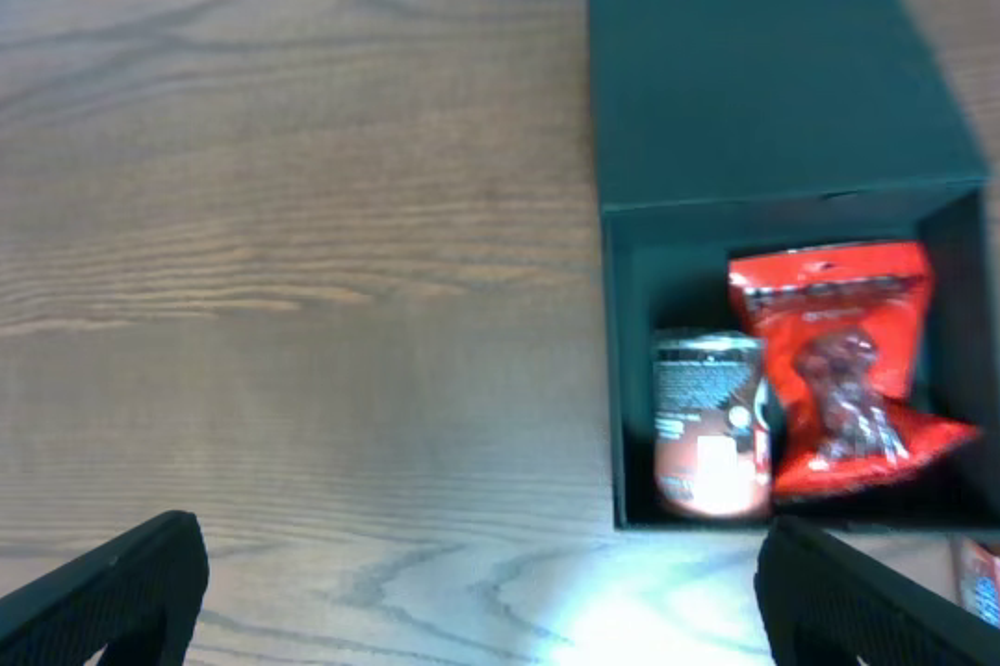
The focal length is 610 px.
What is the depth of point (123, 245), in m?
0.515
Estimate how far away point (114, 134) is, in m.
0.527
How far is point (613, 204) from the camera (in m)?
0.348
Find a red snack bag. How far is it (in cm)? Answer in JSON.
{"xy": [832, 303], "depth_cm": 36.1}
